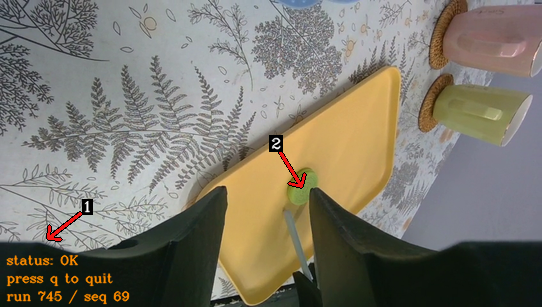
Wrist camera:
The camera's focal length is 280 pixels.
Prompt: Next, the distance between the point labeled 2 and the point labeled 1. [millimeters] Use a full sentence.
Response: The distance of the point labeled 2 from the point labeled 1 is about 231 millimeters.

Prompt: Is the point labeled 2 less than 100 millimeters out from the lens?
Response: no

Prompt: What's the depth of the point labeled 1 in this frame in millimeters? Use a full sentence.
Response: The camera sees the point labeled 1 at a depth of 181 millimeters.

